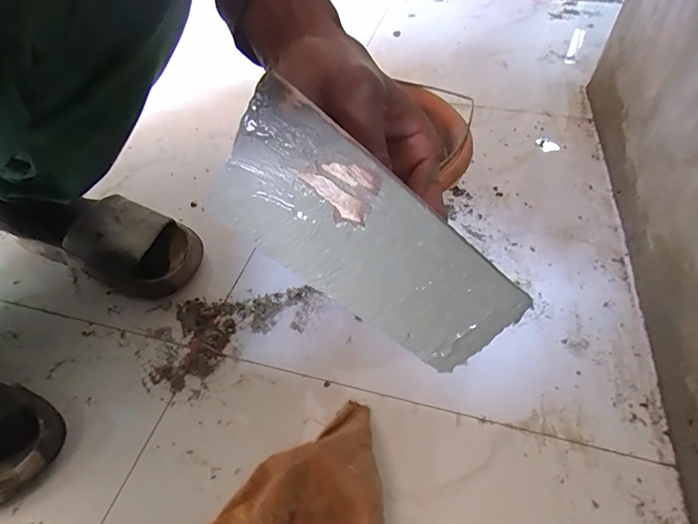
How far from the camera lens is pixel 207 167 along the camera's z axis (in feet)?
2.36

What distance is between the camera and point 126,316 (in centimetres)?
52.4

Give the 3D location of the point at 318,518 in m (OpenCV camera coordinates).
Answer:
(-0.026, 0.214, 0.356)

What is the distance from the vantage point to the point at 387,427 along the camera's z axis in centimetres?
42.7

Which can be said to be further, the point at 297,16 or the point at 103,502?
the point at 103,502

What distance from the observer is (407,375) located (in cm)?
46.0

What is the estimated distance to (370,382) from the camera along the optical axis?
0.46 meters

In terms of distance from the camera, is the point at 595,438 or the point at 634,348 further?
the point at 634,348

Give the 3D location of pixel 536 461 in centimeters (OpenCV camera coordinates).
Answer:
(17.9, 19.1, 40.7)

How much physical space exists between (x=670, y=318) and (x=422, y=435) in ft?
1.00

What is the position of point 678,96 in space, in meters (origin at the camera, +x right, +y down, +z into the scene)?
(0.417, -0.210, 0.539)

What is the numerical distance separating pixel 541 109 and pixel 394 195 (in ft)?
2.69

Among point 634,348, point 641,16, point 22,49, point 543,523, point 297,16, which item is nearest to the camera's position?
point 297,16

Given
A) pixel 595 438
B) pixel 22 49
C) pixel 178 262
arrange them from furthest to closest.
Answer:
pixel 178 262 > pixel 595 438 > pixel 22 49

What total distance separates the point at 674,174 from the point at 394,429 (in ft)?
1.50

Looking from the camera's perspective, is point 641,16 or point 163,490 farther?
point 641,16

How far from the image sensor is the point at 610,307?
1.721 ft

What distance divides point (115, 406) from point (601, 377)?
520 millimetres

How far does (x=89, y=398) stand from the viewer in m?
0.45

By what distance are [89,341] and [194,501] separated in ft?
0.78

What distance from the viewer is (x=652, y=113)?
615 mm

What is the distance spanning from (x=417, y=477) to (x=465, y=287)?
27.5 cm

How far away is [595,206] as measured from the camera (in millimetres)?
648
